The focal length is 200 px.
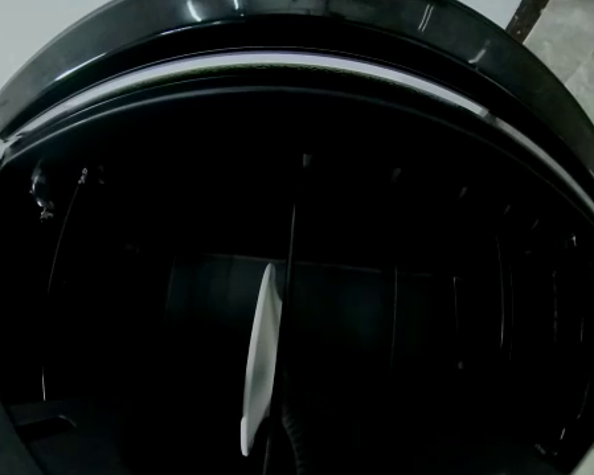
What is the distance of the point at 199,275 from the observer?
0.37 metres

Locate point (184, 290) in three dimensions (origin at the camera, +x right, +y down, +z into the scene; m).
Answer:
(-0.230, 0.107, 0.359)

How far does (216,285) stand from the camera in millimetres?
367

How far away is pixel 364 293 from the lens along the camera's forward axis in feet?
1.26

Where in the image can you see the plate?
(261,349)

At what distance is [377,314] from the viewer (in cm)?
37.2

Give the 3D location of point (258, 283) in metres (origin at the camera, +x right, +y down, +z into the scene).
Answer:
(-0.073, 0.090, 0.375)

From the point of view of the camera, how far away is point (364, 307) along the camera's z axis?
1.230 feet

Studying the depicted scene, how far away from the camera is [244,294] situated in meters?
0.36

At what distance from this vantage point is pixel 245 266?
38.4 cm

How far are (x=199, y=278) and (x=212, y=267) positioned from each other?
3.6 centimetres

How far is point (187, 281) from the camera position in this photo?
0.37 m
